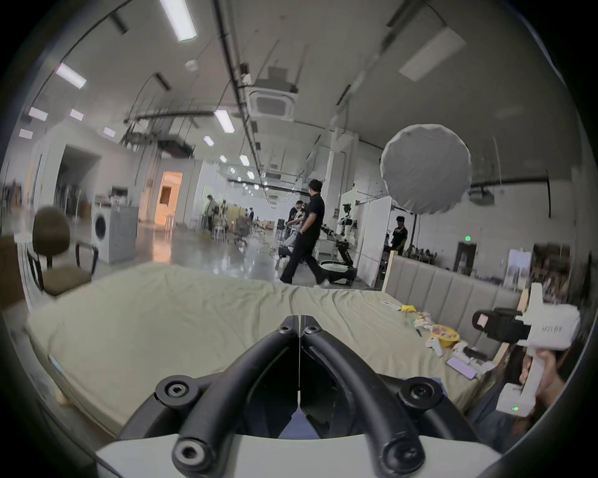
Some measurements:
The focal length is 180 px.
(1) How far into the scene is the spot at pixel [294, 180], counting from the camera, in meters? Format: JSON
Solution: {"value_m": 7.98}
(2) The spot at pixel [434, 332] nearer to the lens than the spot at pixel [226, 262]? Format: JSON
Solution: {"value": true}
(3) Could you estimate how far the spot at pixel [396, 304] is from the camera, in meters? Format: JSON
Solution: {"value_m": 1.16}
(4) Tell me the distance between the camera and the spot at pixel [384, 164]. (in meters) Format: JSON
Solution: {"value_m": 1.30}
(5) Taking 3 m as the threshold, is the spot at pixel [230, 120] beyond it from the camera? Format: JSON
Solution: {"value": true}
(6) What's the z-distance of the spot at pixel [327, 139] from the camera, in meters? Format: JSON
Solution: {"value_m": 6.71}
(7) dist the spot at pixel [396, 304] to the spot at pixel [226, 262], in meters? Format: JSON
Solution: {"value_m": 3.12}
